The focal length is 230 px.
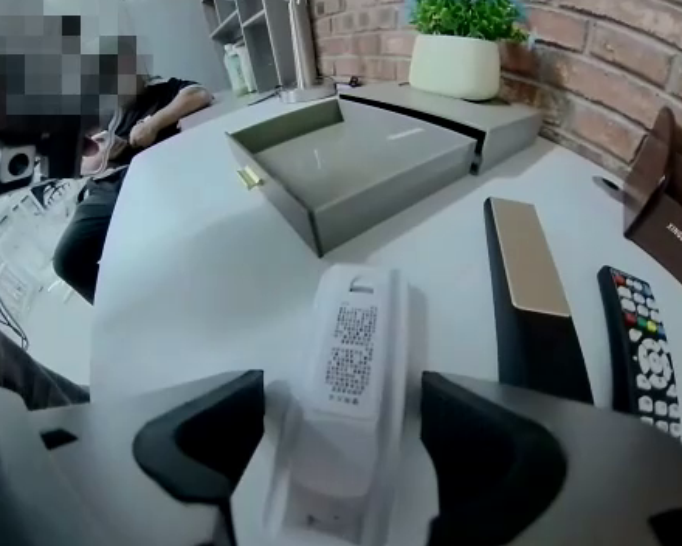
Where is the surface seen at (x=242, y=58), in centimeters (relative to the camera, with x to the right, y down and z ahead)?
(-38.1, -83.1, 67.0)

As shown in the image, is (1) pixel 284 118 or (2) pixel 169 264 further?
(1) pixel 284 118

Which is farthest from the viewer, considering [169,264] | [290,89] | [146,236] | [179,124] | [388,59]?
[179,124]

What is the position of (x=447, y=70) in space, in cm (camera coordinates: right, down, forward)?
(13.5, -25.2, 22.3)

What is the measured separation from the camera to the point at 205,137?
394 mm

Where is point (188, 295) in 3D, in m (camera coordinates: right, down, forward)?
(-0.111, 0.017, 0.152)

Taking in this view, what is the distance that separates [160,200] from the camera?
0.25 metres

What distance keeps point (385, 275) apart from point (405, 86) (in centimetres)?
34.6

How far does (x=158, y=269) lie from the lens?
0.566 ft

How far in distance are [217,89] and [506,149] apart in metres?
1.88

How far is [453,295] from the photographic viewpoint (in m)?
0.13

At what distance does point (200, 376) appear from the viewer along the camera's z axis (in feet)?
0.38

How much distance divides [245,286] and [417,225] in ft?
0.44

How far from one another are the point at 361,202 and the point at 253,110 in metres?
0.53

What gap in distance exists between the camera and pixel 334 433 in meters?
0.08

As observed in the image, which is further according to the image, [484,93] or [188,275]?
[484,93]

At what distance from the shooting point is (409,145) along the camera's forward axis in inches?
9.40

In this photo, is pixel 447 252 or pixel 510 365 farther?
pixel 447 252

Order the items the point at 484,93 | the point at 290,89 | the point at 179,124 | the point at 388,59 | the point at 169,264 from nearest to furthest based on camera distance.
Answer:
1. the point at 169,264
2. the point at 484,93
3. the point at 388,59
4. the point at 290,89
5. the point at 179,124

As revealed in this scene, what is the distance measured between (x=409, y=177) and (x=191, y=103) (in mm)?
1059

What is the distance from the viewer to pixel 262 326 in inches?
5.23

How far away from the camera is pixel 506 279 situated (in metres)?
0.12

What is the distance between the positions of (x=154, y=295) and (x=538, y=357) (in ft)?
0.82
